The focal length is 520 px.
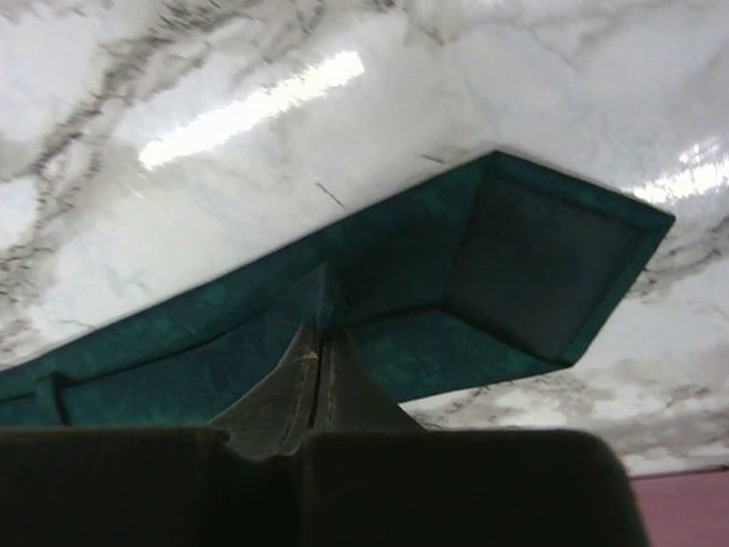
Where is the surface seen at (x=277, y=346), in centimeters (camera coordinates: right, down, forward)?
(-3.5, 2.9, 20.6)

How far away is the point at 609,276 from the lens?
0.170m

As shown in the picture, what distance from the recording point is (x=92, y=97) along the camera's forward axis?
0.187m

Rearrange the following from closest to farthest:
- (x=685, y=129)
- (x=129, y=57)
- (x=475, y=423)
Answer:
(x=685, y=129)
(x=129, y=57)
(x=475, y=423)

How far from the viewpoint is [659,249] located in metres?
0.164

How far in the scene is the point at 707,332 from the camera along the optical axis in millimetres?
171

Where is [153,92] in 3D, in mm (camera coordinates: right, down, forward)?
(-75, -64, 181)

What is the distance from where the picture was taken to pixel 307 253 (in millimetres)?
192

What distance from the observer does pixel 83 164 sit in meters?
0.199

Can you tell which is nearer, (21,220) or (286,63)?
(286,63)

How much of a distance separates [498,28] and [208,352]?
0.535ft

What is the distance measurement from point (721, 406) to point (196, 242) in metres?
0.196

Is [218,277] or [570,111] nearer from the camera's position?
[570,111]

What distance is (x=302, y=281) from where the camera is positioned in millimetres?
197

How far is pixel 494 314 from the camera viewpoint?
185 millimetres

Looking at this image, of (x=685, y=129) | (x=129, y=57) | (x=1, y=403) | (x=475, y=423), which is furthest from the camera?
(x=1, y=403)

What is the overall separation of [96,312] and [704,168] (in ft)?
0.770

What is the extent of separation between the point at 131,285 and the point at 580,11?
19.0 centimetres

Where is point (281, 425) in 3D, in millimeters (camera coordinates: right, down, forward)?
(-13, 24, 81)

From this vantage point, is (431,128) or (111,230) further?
(111,230)

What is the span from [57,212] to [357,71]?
139 mm

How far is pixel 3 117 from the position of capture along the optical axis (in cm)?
19.9

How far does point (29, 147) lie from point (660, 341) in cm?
24.4
